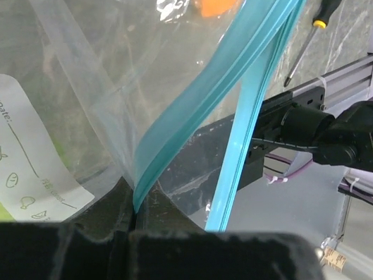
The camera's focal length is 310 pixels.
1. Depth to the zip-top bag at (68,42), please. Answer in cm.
About 25.0 centimetres.
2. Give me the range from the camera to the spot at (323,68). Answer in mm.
About 535 millimetres.
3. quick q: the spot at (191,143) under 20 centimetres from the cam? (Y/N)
N.
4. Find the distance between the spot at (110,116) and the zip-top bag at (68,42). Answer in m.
About 0.081 metres.
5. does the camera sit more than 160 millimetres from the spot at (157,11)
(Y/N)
Y.
